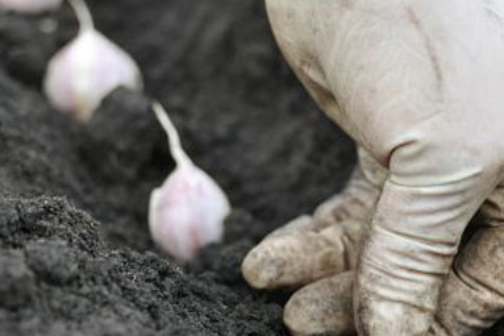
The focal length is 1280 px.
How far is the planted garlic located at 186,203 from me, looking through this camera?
approximately 42.0 centimetres
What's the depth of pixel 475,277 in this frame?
approximately 36.7 centimetres
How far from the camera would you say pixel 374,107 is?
approximately 35.0 centimetres
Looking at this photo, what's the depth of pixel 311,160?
approximately 46.2 centimetres
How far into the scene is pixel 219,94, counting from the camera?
approximately 52.4 centimetres
